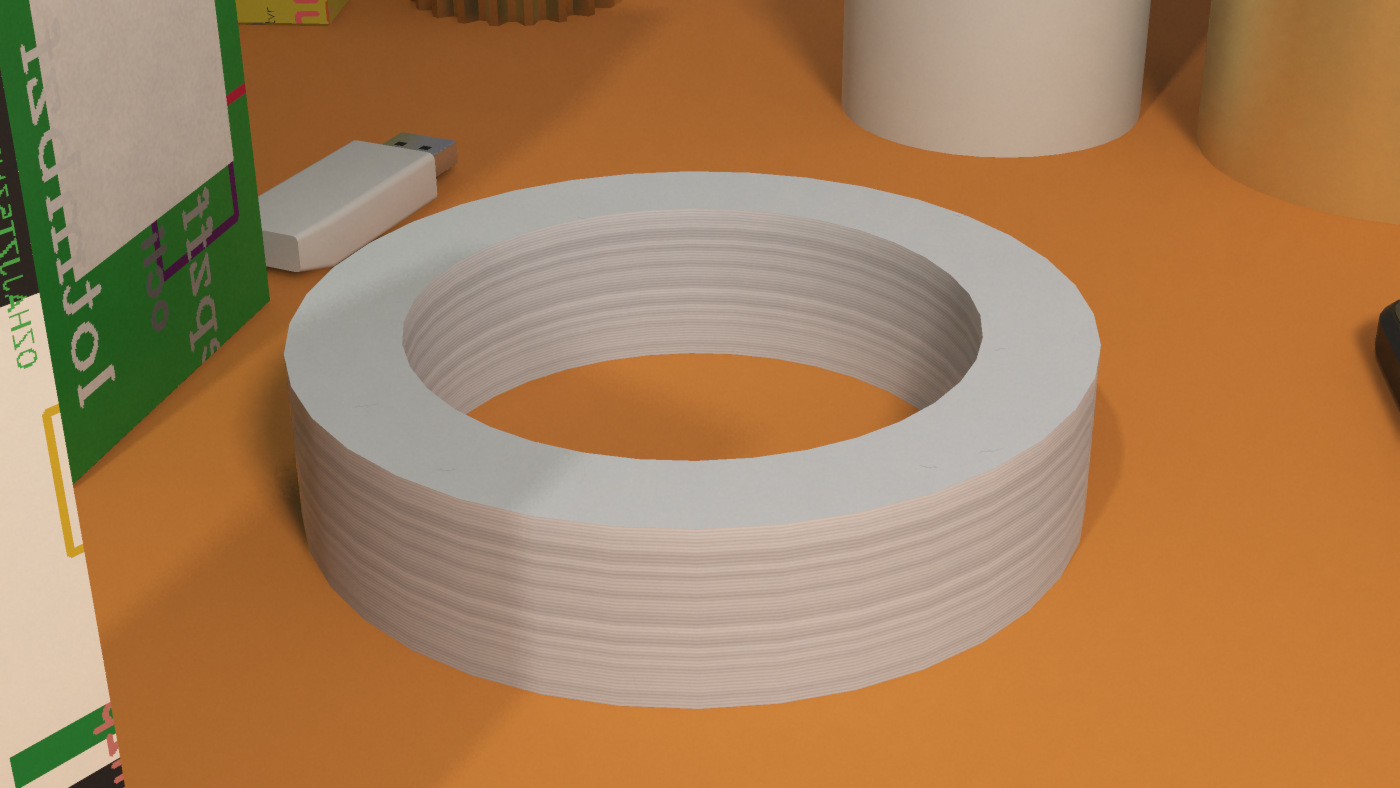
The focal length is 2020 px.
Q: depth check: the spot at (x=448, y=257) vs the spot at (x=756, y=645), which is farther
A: spot at (x=448, y=257)
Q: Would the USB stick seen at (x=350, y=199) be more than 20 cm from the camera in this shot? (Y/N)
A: Y
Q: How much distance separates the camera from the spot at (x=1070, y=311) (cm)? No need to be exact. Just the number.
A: 27
